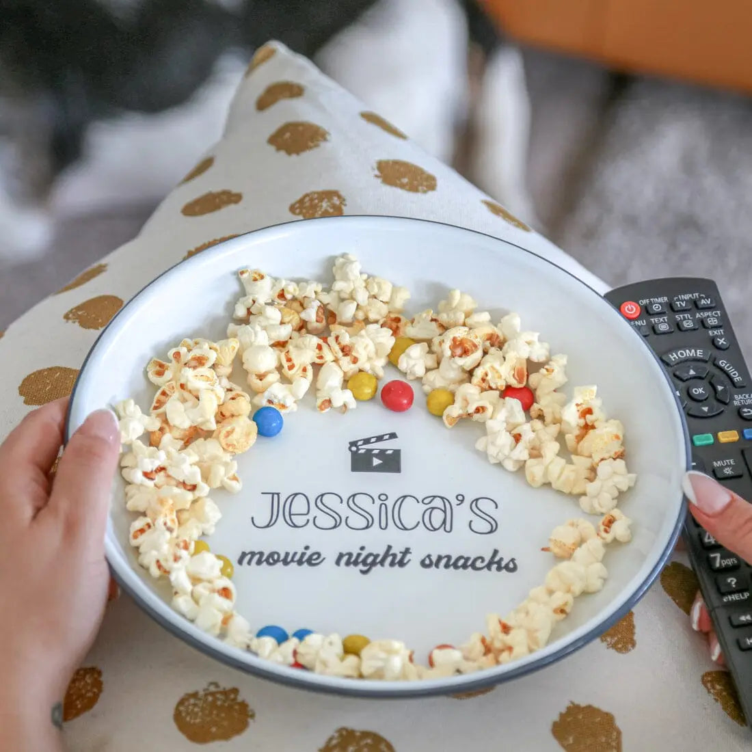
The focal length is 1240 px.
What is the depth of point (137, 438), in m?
0.559
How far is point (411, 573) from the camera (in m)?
0.535
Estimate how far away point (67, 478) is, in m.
0.500
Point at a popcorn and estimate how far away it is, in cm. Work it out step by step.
Location: (386, 661)
Edge pixels: (360, 656), (414, 666)
Apparent size = sqrt((414 - 360)^2 + (666 - 656)^2) = 55 px
True size ≈ 2.2 cm
Distance = focal length * true size / apparent size = 1240 * 2.2 / 55 = 49.6 cm
